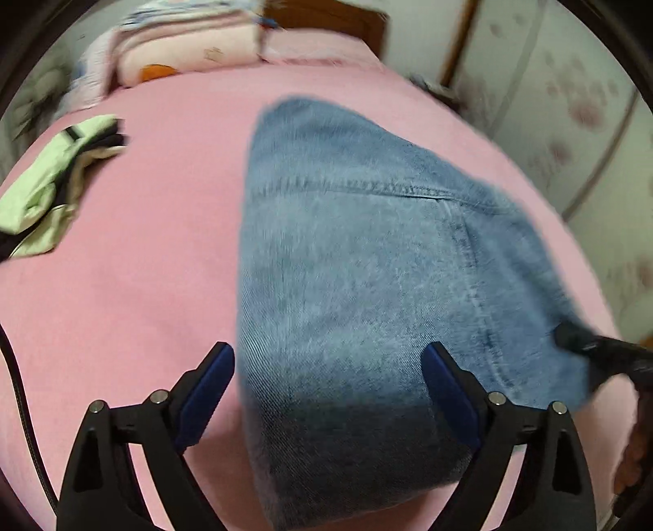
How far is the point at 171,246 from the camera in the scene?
0.177 meters

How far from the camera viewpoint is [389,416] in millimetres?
111

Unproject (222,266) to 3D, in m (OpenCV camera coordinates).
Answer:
(-0.076, -0.008, 0.175)

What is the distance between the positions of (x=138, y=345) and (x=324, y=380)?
123 mm

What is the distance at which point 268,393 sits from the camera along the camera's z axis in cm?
11.2

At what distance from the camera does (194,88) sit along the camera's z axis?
0.481 meters

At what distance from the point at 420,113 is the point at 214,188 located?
58.8cm

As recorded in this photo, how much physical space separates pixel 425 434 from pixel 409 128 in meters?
0.512

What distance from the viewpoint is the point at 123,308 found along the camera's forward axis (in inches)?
5.46

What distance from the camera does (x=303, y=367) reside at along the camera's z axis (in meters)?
0.120

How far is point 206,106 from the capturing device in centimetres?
38.5

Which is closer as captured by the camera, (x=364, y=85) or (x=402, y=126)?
(x=402, y=126)

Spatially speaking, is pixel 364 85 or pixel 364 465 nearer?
pixel 364 465

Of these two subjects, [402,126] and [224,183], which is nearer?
[224,183]

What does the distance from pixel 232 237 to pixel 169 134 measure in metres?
0.287

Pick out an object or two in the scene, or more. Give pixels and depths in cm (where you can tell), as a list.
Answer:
- pink bed cover [143,266]: 16.2 cm
- wooden headboard [326,20]

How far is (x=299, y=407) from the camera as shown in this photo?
0.358 feet

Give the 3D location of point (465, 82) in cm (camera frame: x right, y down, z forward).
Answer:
(100.8, -139.3, 119.5)
